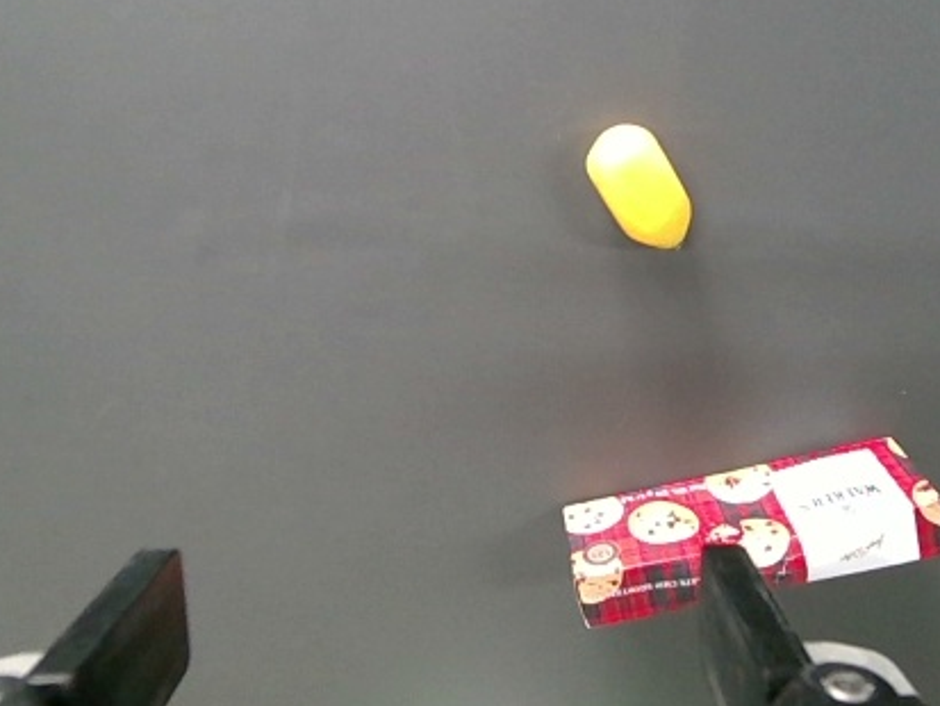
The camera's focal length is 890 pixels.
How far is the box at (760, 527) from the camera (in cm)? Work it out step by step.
True size: about 25.3 cm
Endpoints: (571, 568), (936, 490)
Apparent size = sqrt((936 - 571)^2 + (568 - 490)^2) = 373 px
Depth = focal length * true size / apparent size = 890 * 25.3 / 373 = 60.4 cm
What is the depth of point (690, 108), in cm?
56.8
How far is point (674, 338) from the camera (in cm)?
60.3
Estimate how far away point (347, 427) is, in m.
0.62
